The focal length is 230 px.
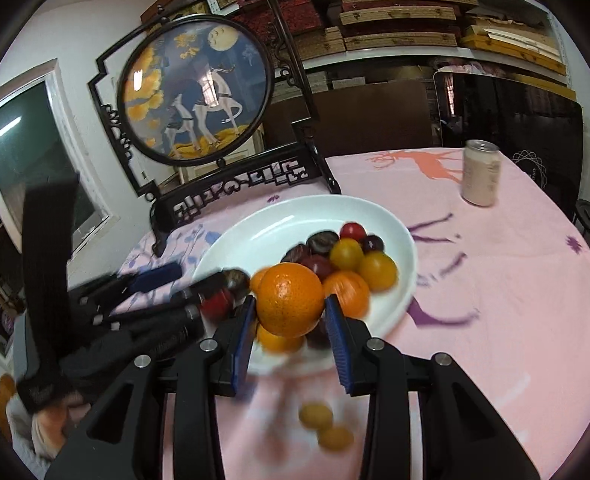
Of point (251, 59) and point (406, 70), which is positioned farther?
point (406, 70)

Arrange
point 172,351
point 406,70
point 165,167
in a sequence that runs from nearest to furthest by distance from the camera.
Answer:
point 172,351 < point 406,70 < point 165,167

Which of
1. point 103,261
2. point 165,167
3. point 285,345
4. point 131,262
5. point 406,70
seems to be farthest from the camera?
point 165,167

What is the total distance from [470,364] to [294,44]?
0.498m

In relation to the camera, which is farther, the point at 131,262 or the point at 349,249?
the point at 131,262

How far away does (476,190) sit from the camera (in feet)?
0.843

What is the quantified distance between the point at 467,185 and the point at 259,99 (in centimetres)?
37.6

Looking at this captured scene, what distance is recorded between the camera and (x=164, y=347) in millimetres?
91

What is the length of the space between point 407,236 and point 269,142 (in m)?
1.069

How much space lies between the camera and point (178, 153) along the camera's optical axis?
1.251ft

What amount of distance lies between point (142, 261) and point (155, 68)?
15.53 inches

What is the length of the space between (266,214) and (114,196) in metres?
1.200

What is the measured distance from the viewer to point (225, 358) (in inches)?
2.83

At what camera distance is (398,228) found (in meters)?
0.239

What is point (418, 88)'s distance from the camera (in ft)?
2.425

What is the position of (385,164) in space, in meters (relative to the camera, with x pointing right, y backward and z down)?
(0.190, -0.444, -0.159)

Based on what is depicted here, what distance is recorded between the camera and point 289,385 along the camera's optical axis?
171 mm

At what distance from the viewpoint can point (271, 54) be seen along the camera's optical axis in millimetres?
317

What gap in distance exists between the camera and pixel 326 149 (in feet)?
3.543

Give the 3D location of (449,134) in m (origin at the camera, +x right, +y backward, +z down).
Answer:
(0.672, -0.766, -0.460)

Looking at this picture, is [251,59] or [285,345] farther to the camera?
[251,59]

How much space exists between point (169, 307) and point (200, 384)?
6.8cm

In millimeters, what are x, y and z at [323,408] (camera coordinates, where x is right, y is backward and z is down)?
(21, -134, 122)
